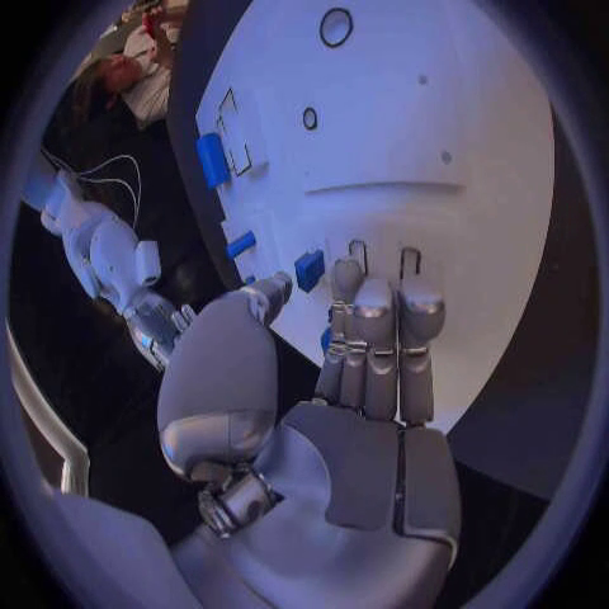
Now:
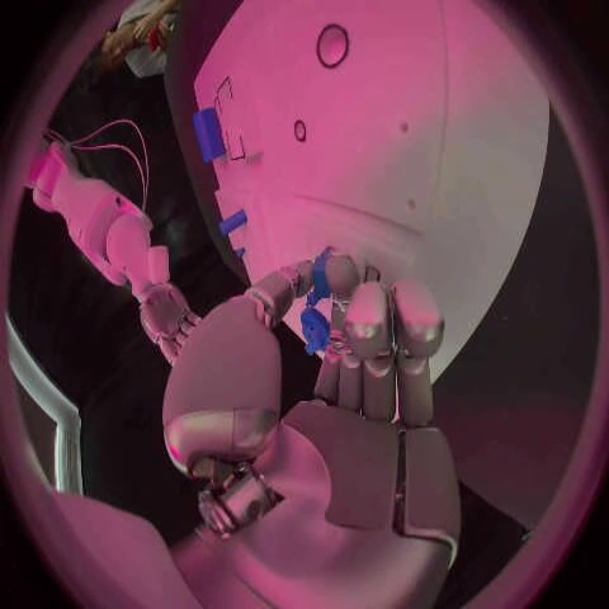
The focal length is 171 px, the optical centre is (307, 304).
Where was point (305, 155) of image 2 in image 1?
[316, 143]
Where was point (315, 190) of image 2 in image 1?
[331, 179]
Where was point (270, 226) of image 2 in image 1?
[282, 241]
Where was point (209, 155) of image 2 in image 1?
[214, 180]
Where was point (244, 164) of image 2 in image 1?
[249, 178]
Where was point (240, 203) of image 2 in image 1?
[247, 225]
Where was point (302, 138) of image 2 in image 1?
[313, 126]
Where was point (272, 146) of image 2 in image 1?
[279, 149]
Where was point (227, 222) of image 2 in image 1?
[233, 245]
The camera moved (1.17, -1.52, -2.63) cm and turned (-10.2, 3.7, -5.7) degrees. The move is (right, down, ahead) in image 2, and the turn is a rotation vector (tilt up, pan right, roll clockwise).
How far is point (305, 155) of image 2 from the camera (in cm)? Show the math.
Same point in image 1: (316, 143)
Lens distortion: too large to triangulate
Depth by eye ≈ 10.5 cm
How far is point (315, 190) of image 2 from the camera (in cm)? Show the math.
Same point in image 1: (331, 179)
Lens distortion: too large to triangulate
Depth by eye ≈ 11.7 cm
